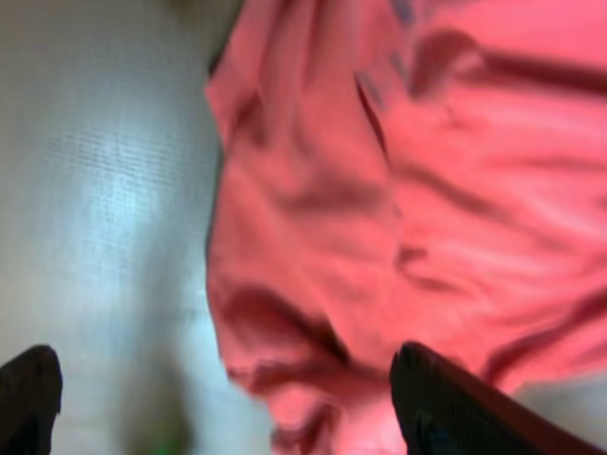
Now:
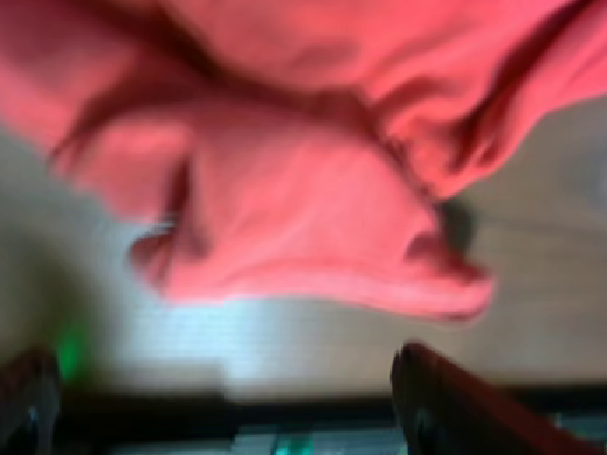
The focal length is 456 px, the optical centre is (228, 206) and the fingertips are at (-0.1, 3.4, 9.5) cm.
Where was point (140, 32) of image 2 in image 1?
[315, 339]
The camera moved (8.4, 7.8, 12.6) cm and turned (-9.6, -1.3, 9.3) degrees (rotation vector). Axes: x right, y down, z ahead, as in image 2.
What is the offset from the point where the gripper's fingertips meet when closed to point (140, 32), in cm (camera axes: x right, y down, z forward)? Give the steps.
Same point in image 1: (315, 339)
Lens distortion: small
With the camera's turn undone = (315, 339) rotated by (9.6, 1.3, -9.3) degrees = (337, 244)
Parallax in y = 244 - 32 = 212 px
Pixels from centre = 244 - 206 = 38 px
Depth = (focal length × move down - pixels from centre × move ahead) / parallax = (456 × 7.8 - 38 × 12.6) / 212 = (3556.8 - 478.8) / 212 = 3078 / 212 = 14.5 cm
Right of the camera = (x - centre x) × depth / focal length = (140 - 228) × 14.5 / 456 = -2.8 cm
Down from the camera = (y - centre y) × depth / focal length = (32 - 206) × 14.5 / 456 = -5.5 cm
From the fingertips = (right, down, depth) - fingertips = (-2.8, -5.5, 14.5) - (-0.1, 3.4, 9.5) = (-2.7, -8.9, 5.0) cm
Between the fingers? no
